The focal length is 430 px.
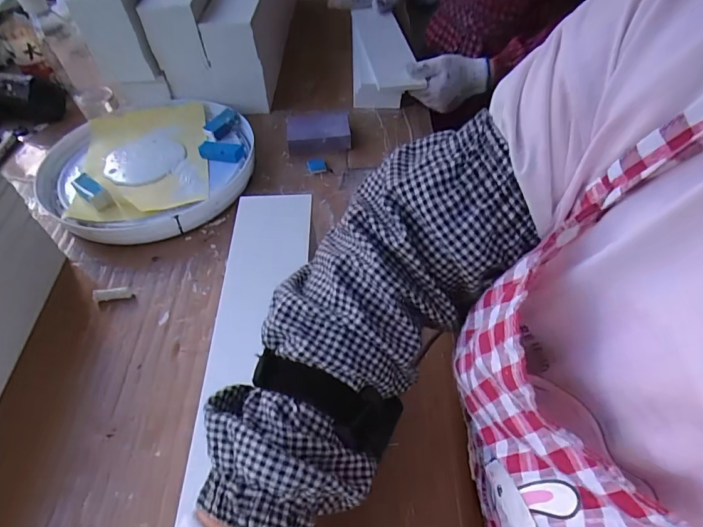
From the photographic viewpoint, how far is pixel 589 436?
19.0 centimetres

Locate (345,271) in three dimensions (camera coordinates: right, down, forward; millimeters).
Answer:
(-4, 5, 265)

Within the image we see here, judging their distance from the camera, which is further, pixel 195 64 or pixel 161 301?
pixel 195 64

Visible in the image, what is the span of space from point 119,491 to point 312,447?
265mm

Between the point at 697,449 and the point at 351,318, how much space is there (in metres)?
0.161

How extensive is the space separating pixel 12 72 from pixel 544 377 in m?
0.995

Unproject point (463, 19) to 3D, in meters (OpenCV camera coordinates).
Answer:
(0.211, -0.457, 0.843)

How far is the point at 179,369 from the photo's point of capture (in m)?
0.463

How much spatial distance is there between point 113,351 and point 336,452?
359mm

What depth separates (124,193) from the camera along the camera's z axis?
23.94 inches

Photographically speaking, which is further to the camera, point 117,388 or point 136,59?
point 136,59

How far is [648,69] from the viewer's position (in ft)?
0.585

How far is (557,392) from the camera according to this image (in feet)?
0.672

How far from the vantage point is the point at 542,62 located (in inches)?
8.95

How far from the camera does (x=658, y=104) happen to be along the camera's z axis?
17.5cm

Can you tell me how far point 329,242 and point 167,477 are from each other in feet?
0.918

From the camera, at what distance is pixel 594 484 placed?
6.69 inches

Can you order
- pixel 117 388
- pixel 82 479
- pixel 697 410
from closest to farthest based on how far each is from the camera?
pixel 697 410
pixel 82 479
pixel 117 388

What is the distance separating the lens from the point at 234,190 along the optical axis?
607 mm

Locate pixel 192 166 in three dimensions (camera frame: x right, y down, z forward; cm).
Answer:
(-24.0, -14.4, 65.2)

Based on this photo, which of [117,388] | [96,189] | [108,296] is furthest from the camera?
[96,189]

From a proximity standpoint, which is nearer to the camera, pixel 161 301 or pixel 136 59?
pixel 161 301

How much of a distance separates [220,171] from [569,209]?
539mm
